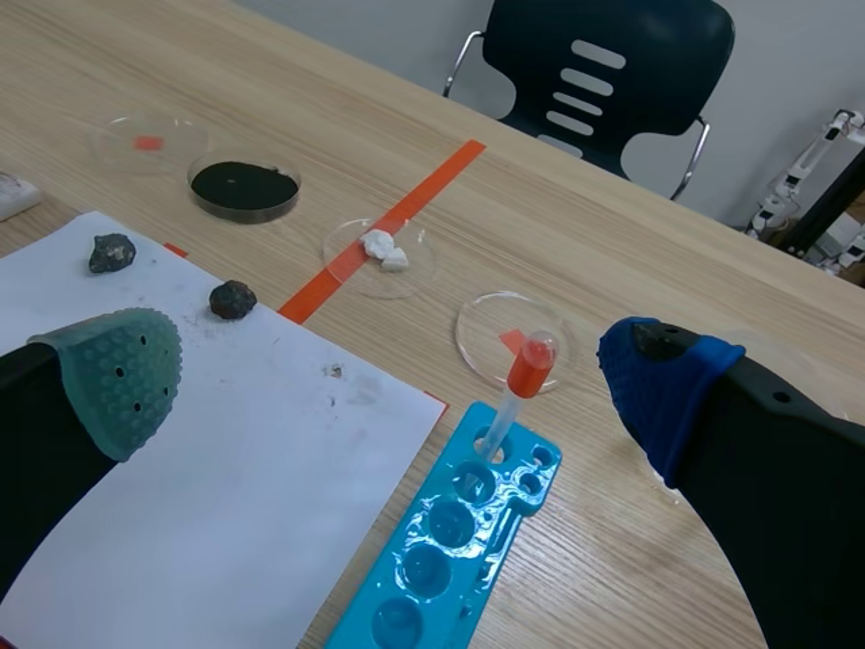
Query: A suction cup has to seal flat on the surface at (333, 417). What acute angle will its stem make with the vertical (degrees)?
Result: ~1 deg.
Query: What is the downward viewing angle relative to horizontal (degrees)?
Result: ~48 deg.
